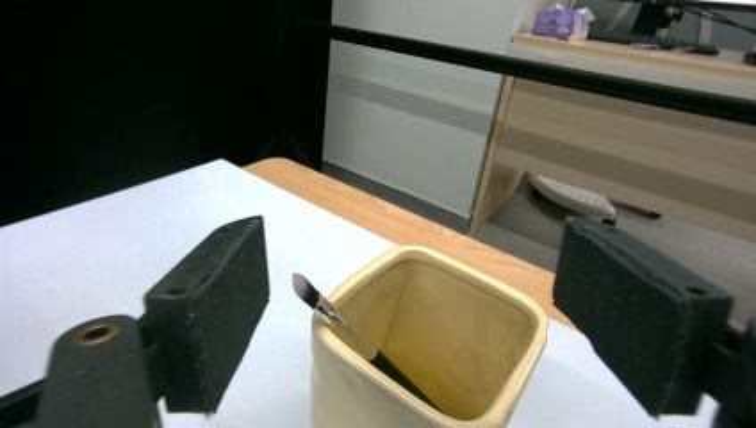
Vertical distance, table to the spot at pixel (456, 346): 5.9 cm
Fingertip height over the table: 16.3 cm
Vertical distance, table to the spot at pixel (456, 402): 2.2 cm
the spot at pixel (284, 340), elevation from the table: 0.0 cm
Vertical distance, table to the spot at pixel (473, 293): 9.9 cm
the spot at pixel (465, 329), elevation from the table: 7.4 cm
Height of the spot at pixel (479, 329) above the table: 7.9 cm
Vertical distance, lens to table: 22.5 cm
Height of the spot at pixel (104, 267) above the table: 0.0 cm
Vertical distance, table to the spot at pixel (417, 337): 5.2 cm
